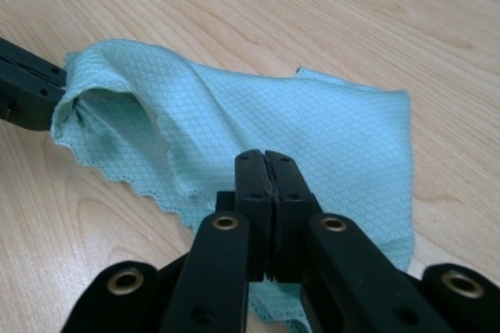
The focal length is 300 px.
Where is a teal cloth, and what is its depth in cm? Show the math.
Pixel: (159, 115)
Opposite edges: (56, 110), (412, 180)
Size in the image = sqrt((412 - 56)^2 + (180 - 110)^2) = 363 px
Actual size ≈ 13.3 cm
Distance from the camera = focal length * actual size / size in the image = 300 * 13.3 / 363 = 11.0 cm
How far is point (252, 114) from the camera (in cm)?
13.9
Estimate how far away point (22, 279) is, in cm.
12.1
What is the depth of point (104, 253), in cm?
12.5
